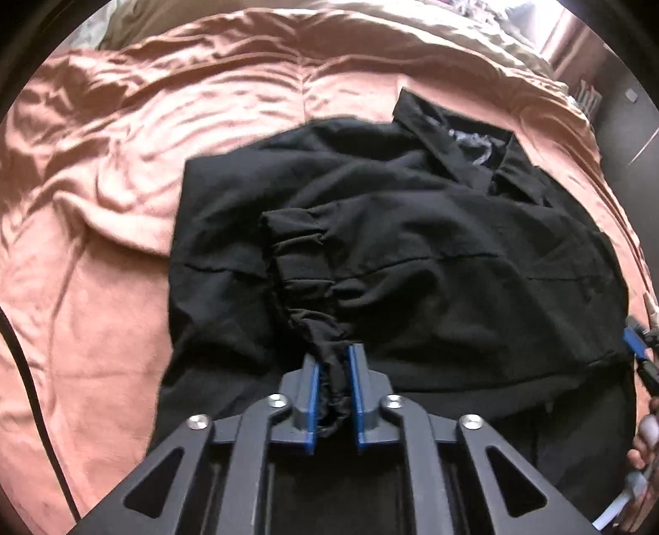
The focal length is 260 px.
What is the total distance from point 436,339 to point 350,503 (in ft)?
0.295

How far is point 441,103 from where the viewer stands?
297 millimetres

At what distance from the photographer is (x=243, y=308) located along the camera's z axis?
4.78 inches

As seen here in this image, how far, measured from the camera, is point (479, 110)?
0.320 metres

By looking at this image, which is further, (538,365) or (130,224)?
(130,224)

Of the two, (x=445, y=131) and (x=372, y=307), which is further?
(x=445, y=131)

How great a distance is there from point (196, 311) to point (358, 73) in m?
0.381

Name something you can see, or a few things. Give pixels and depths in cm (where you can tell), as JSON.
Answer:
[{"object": "salmon-pink bedspread", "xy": [100, 245]}, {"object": "black cable", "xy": [29, 378]}, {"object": "beige blanket", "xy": [412, 34]}, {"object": "large black jacket", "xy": [414, 253], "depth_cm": 12.4}, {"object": "black sleeve", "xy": [306, 262], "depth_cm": 12.7}]

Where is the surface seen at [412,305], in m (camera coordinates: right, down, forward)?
(0.041, 0.018, 0.121)

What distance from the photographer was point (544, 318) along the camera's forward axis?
0.109 meters

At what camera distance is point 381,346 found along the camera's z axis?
0.393 feet

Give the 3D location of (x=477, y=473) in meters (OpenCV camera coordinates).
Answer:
(0.036, 0.050, 0.039)

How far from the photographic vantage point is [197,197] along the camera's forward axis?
144 millimetres

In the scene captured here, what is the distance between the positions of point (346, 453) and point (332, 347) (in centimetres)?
5.0

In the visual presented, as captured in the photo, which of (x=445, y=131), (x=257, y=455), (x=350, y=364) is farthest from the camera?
(x=445, y=131)

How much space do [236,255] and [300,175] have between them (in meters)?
0.064

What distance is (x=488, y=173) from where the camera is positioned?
205 mm

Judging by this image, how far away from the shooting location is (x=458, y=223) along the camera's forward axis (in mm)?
128
